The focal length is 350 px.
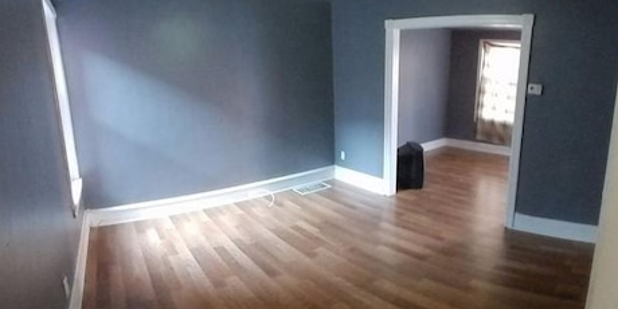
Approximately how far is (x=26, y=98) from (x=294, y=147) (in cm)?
334

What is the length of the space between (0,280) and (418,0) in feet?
13.1

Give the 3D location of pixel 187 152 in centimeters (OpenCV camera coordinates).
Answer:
(-141, -3, 395)

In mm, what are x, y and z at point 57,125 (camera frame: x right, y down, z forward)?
(-1751, -201, 2314)

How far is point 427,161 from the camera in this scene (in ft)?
19.3

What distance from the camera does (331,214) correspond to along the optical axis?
12.8ft

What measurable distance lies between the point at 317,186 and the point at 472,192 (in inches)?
76.3

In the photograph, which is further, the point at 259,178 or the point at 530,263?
the point at 259,178

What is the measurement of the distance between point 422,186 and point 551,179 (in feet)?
5.06

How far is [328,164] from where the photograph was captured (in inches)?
198

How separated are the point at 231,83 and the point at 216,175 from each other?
1.11 meters

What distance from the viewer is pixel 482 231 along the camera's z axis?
3.50 m

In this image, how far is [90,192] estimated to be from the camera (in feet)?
11.8

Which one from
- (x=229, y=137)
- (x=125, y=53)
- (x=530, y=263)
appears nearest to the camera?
(x=530, y=263)

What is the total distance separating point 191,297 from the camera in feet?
8.18

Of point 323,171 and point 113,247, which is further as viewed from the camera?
point 323,171

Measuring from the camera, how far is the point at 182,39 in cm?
370

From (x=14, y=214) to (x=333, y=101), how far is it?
409 cm

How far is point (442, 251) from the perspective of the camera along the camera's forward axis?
3113 millimetres

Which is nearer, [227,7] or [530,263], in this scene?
[530,263]

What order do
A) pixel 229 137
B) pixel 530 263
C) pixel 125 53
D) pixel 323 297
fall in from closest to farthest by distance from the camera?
pixel 323 297
pixel 530 263
pixel 125 53
pixel 229 137

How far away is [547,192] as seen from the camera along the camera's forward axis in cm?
340

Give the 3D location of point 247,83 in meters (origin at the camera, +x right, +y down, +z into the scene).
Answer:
(-0.75, -0.86, 4.17)
